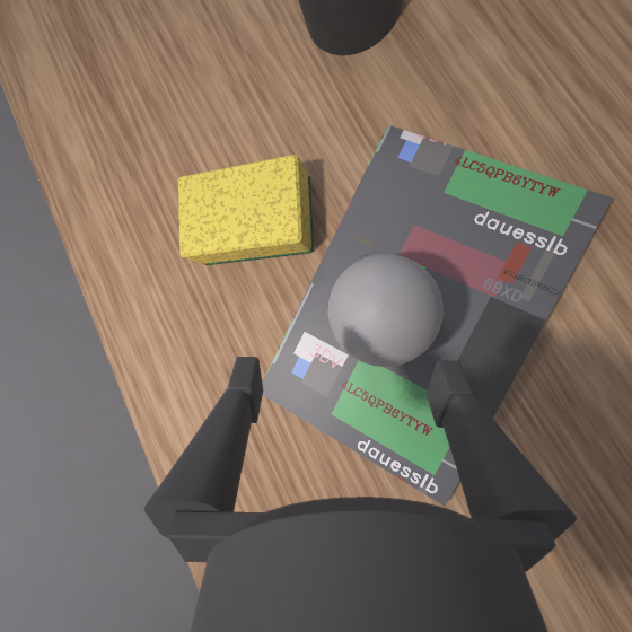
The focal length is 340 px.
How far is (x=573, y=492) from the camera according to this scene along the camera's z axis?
0.684 ft

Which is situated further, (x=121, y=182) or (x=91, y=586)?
(x=91, y=586)

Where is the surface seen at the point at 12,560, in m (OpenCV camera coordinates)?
(-0.338, 0.273, 0.376)

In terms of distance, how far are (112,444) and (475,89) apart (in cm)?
65.8

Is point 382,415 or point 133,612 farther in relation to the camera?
point 133,612

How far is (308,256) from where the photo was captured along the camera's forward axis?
261mm

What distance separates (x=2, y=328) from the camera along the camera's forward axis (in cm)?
48.9

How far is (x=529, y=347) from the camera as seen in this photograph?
0.689 ft

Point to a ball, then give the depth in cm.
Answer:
(385, 309), 16.9 cm

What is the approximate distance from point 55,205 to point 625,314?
1.559 ft

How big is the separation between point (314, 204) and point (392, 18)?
0.144m

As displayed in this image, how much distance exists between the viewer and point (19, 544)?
387 millimetres

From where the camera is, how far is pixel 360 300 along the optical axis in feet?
0.568

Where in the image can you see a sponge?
[246,212]

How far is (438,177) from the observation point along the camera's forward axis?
0.230 meters

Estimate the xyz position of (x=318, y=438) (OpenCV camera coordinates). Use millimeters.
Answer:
(2, 91, 251)

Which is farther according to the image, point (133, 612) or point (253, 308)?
point (133, 612)

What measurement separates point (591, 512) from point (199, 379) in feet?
0.931

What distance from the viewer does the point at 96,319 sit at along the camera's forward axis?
31.0 centimetres

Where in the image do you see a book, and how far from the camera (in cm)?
(482, 273), 21.9 cm
